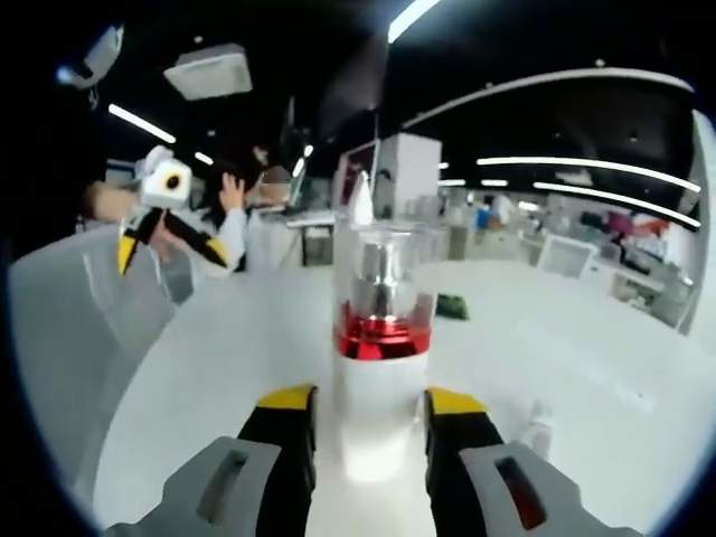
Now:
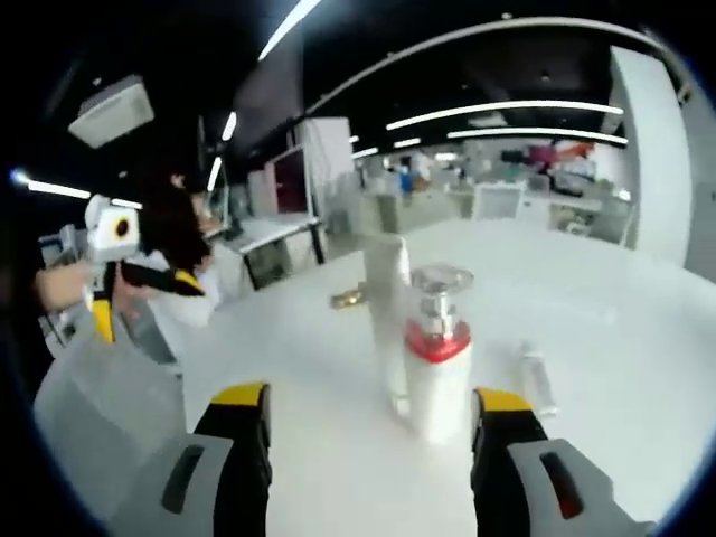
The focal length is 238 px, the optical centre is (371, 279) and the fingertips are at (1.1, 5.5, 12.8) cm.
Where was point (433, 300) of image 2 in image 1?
[377, 252]
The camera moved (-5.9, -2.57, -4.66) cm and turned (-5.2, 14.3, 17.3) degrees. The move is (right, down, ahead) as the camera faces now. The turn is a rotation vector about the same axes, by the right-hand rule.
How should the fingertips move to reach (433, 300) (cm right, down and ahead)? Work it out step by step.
Match in image 1: (377, 252)
Lens distortion: small
Without the rotation = (377, 252) rotated by (5.2, -14.3, -17.3) degrees = (305, 238)
Disparity in x = 305 - 433 = -128 px
Pixels from centre = 305 - 371 = -66 px
Depth = (focal length * move right - pixels from centre * move ahead) / disparity = (238 * (-5.9) - (-66) * (-4.66)) / (-128) = (-1404.2 - 307.56) / (-128) = -1711.76 / (-128) = 13.4 cm
Right of the camera = (x - centre x) * depth / focal length = (433 - 371) * 13.4 / 238 = 3.5 cm
Down from the camera = (y - centre y) * depth / focal length = (300 - 279) * 13.4 / 238 = 1.2 cm
Offset = (right, down, depth) - fingertips = (3.5, 1.2, 13.4) - (1.1, 5.5, 12.8) = (2.4, -4.3, 0.6) cm
Would closing now pinch that exact spot? no
